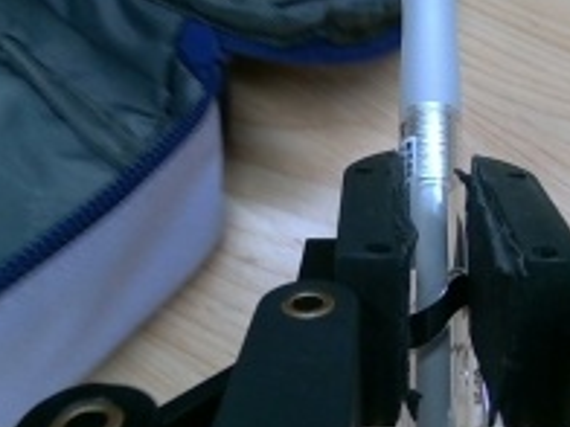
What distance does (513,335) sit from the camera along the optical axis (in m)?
0.07

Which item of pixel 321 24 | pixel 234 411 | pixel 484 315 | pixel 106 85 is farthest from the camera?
pixel 106 85

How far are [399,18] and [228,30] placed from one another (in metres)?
0.05

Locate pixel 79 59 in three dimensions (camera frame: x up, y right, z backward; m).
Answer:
(0.044, -0.058, -0.190)

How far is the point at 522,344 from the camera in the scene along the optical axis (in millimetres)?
74

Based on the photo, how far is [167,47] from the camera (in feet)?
0.56

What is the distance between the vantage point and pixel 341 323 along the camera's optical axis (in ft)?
0.23

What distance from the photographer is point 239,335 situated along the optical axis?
162 mm

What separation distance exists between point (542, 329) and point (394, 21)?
0.397ft

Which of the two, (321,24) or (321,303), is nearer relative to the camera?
(321,303)

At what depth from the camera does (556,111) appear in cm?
19.3

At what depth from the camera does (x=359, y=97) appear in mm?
197

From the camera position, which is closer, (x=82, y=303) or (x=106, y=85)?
(x=82, y=303)

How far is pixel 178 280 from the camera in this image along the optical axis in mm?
159

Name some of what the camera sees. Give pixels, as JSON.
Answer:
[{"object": "clear pen", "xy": [428, 103]}]

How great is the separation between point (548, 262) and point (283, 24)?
0.10 metres

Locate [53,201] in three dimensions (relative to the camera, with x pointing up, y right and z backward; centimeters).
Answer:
(0.3, -5.8, -17.3)

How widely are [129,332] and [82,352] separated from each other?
0.81 inches
